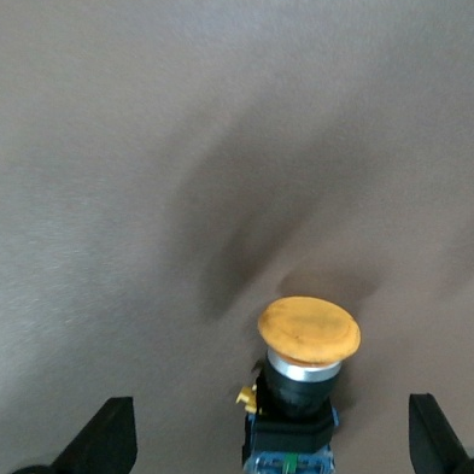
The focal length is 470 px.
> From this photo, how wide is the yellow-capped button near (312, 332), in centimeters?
3.7 cm.
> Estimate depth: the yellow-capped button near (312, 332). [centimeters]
16.9 cm.
